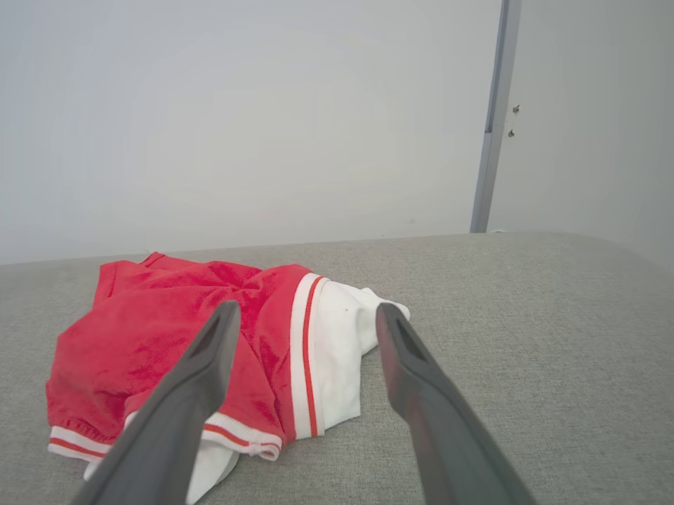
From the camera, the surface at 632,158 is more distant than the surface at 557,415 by 43 cm.
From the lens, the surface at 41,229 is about 59 cm away.
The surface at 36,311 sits 33 cm from the camera.
